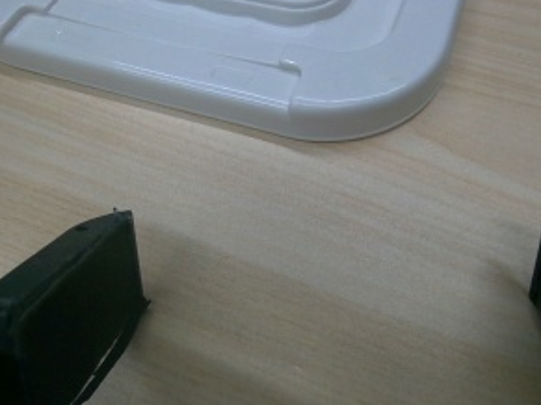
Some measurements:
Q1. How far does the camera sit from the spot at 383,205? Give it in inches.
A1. 4.2 in

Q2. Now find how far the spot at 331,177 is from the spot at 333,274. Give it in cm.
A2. 2.7 cm

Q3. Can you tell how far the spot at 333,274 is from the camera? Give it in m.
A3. 0.099 m

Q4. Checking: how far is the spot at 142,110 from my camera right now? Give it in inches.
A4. 5.0 in

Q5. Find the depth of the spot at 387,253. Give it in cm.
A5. 10.0 cm

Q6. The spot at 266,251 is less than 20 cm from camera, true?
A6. yep

